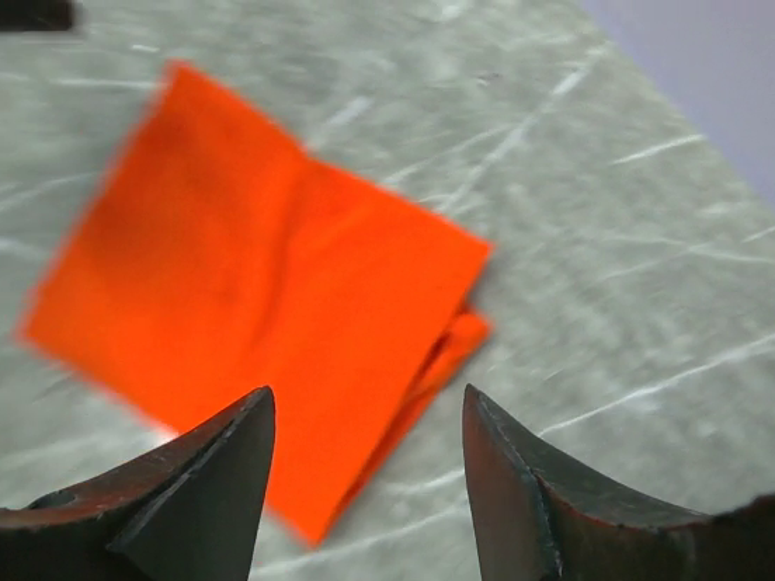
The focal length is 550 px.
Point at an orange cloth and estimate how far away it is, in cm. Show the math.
Location: (232, 265)
Edge pixels: (92, 206), (423, 409)
Size in the image = sqrt((423 - 92)^2 + (409 - 206)^2) = 388 px
Real size ≈ 25.6 cm
Distance = focal length * real size / size in the image = 550 * 25.6 / 388 = 36.3 cm
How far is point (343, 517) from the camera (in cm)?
34.1
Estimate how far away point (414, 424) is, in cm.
34.9
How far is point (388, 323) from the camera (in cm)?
34.1
